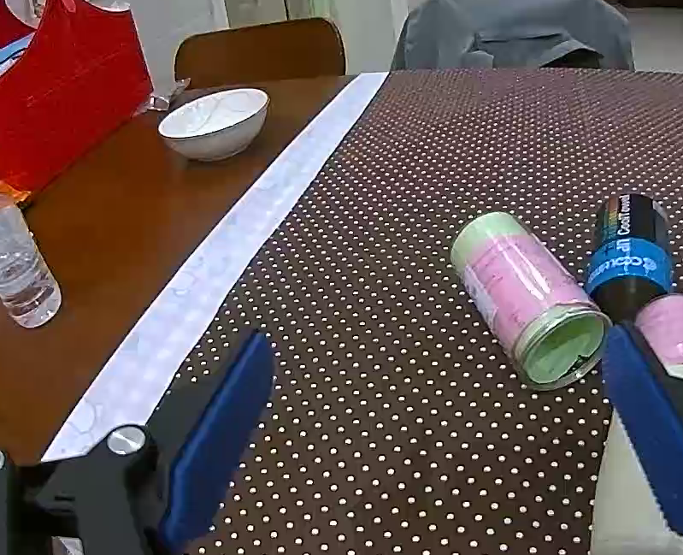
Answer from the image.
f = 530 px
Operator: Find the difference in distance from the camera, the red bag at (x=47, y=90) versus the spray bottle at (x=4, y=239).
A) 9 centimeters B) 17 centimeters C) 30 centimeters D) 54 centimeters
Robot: C) 30 centimeters
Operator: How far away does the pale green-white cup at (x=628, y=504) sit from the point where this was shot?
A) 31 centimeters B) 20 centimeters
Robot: B) 20 centimeters
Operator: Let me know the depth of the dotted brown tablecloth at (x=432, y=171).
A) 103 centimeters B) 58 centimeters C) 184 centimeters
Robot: B) 58 centimeters
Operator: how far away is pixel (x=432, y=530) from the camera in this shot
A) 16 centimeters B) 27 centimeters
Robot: B) 27 centimeters
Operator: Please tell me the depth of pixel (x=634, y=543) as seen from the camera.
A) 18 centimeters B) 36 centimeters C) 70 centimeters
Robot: A) 18 centimeters
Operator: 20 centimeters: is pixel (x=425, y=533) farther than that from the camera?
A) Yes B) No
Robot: A) Yes
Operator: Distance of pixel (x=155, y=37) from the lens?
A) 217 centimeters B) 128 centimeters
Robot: B) 128 centimeters
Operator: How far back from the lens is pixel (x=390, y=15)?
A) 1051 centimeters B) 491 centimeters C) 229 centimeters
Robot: C) 229 centimeters
